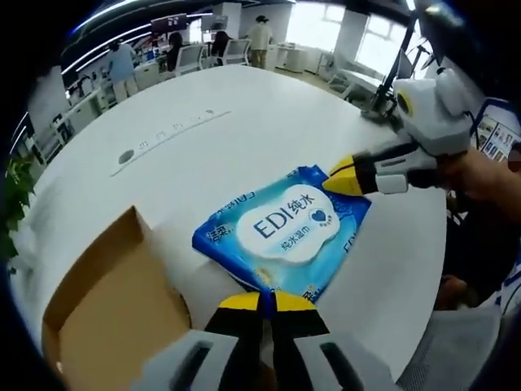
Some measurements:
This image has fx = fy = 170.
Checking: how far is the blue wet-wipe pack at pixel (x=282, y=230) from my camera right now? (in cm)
Around 15.0 centimetres.

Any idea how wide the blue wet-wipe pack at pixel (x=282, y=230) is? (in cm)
Best guess: 11.2 centimetres.

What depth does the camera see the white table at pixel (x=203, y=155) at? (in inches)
It's 9.9 inches away.

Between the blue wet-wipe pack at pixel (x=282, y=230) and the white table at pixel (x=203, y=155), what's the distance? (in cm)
I get 18.9 centimetres.

